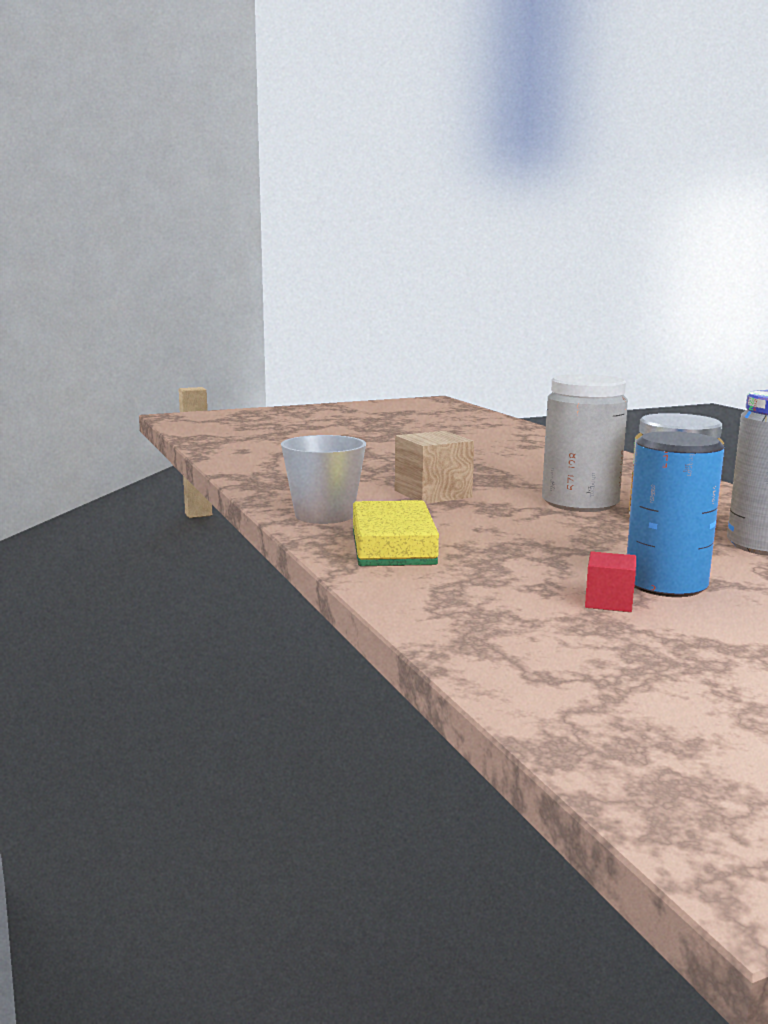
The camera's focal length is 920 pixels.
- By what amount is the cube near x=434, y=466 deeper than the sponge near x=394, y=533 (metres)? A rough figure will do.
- approximately 0.19 metres
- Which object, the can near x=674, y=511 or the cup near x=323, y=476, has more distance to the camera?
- the cup
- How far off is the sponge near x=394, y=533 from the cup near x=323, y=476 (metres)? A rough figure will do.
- approximately 0.13 metres
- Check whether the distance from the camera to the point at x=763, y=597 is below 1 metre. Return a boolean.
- true
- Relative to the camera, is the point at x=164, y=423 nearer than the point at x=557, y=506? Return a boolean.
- false
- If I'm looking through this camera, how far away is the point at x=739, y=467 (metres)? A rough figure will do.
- approximately 0.83 metres
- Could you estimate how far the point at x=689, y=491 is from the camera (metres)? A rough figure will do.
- approximately 0.70 metres
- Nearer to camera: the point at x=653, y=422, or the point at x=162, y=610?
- the point at x=653, y=422
